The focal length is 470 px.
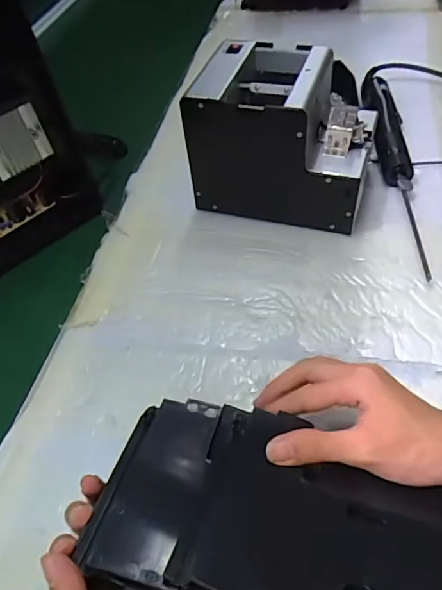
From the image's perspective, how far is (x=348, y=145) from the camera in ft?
1.557

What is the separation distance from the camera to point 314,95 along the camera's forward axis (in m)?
0.475

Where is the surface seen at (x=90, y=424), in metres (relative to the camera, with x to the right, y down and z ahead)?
(-0.108, 0.107, 0.389)

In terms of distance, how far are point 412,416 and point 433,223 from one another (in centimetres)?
28.6

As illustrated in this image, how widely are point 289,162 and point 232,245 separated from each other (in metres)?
0.107

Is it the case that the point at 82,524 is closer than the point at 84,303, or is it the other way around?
the point at 82,524

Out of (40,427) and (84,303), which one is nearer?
(40,427)

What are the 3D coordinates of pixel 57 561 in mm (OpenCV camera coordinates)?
(-84, 137, 244)

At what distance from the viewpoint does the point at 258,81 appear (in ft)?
1.555

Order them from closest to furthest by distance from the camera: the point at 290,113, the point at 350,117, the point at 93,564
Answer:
the point at 93,564 → the point at 290,113 → the point at 350,117

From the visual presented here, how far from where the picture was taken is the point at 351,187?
0.462 meters

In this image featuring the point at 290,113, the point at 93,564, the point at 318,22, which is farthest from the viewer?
the point at 318,22

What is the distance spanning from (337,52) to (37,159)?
59.5 cm

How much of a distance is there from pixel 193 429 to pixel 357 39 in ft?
2.659

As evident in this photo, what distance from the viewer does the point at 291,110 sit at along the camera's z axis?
1.374 ft

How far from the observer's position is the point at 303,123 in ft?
1.404

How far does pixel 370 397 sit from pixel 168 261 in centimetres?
27.7

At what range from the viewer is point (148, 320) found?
1.508 ft

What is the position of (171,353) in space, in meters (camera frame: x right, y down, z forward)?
(-0.045, 0.054, 0.435)

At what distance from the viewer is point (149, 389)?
408mm

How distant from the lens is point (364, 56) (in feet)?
2.874

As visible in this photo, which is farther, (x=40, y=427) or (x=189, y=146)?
(x=189, y=146)

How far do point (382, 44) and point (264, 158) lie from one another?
56.7 cm
